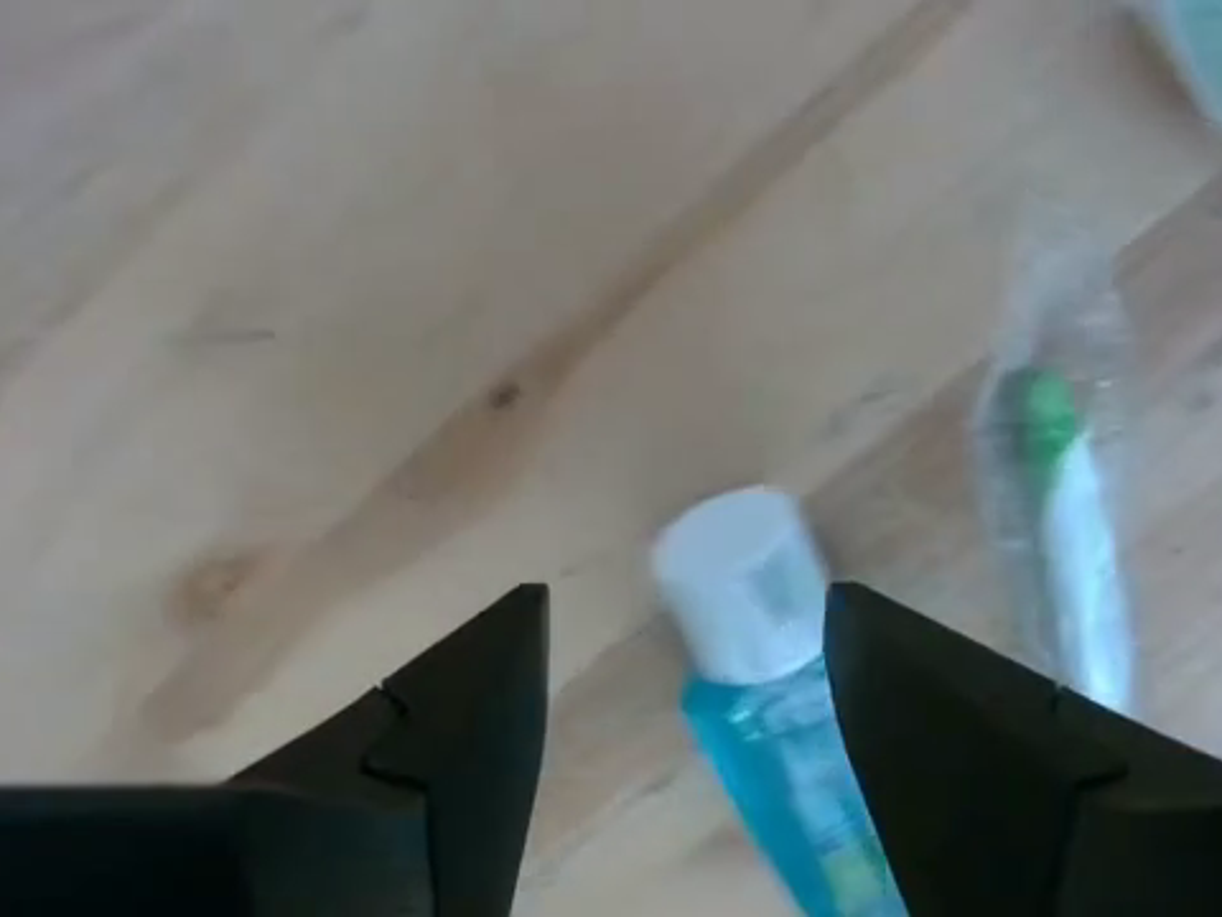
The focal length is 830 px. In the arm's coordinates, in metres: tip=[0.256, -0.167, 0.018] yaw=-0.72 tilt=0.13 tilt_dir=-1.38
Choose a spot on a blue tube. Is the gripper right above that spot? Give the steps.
Blue tube: pixel (767, 701)
Going straight down, the gripper lands at: (655, 522)
Offset right in the picture ≈ 0.016 m
Offset up in the picture ≈ -0.027 m
Picture right, in the arm's axes = (cos(yaw), sin(yaw)) = (cos(-0.72), sin(-0.72)) = (0.752, -0.659)
Picture up, in the arm's axes = (-sin(yaw), cos(yaw)) = (0.659, 0.752)
Move = offset right × picture right + offset up × picture up = 0.016 × (0.752, -0.659) + (-0.027) × (0.659, 0.752) = (-0.006, -0.031) m
Target = tip + move = (0.256, -0.167) + (-0.006, -0.031) = (0.250, -0.198) m
Length of the move = √((-0.006)² + (-0.031)²) = 0.032 m
Lined up (within 0.02 m)? 0.032 ≥ 0.02, so no
